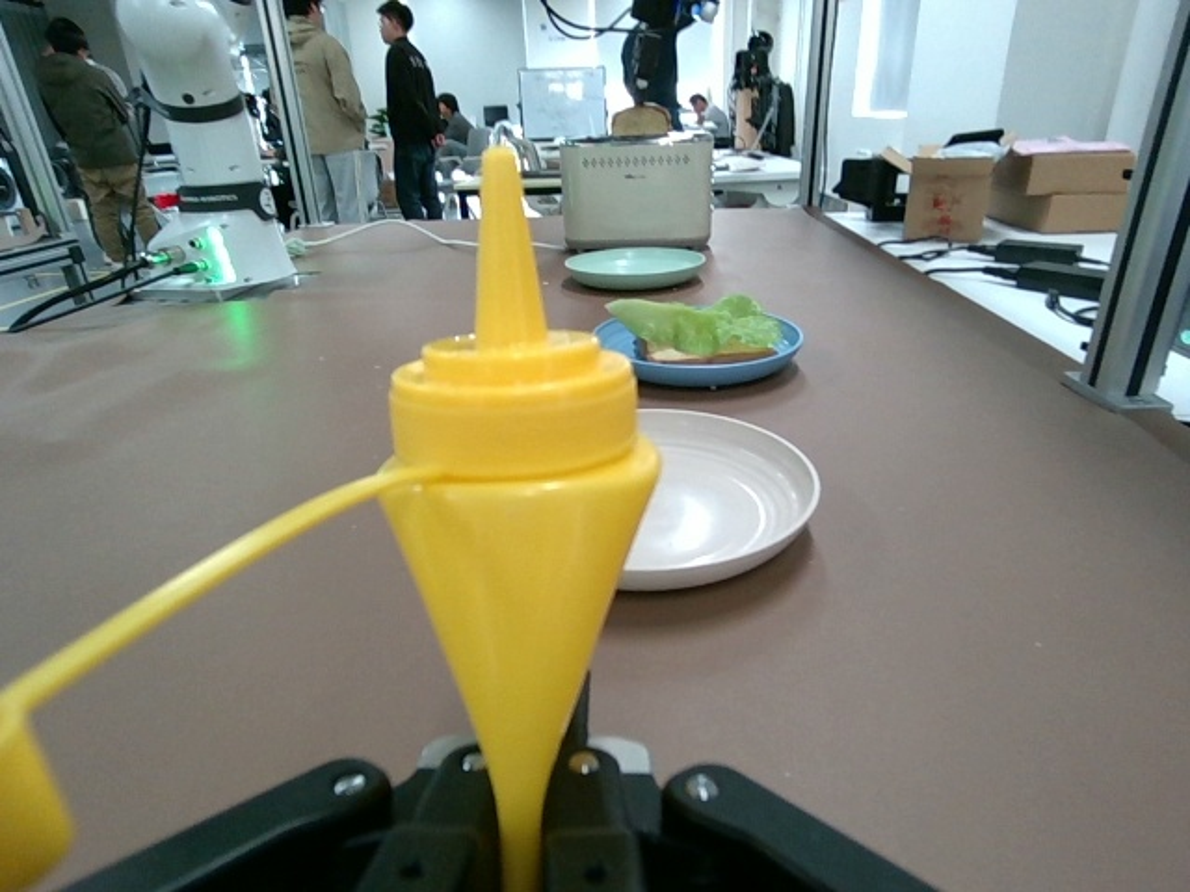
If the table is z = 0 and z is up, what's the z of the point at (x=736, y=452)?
1.5 centimeters
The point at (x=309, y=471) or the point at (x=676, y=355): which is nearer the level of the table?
the point at (x=309, y=471)
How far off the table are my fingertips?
9.8 centimeters
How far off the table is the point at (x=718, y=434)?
2.0 centimeters
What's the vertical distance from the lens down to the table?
22.2 centimeters
